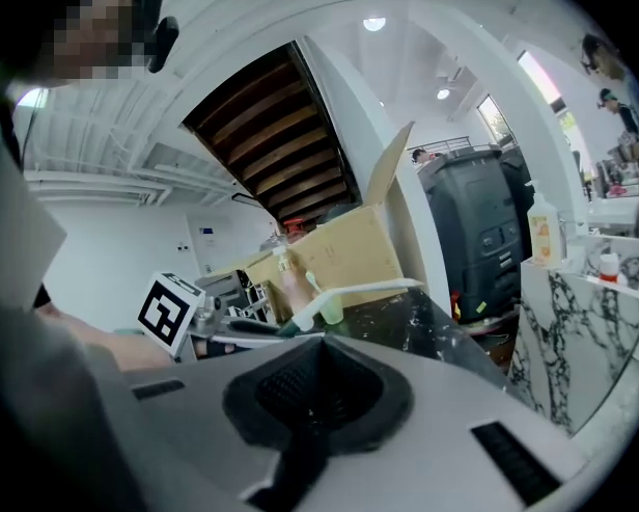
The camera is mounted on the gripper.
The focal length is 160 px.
Do you think the spot at column 428, row 199 or the spot at column 201, row 206 is closer to the camera?
the spot at column 428, row 199
The spot at column 240, row 196 is how far from the camera (meters)?
2.76 m
What's the z-distance of the spot at column 234, row 241 from the camera (meters)?
3.07 m
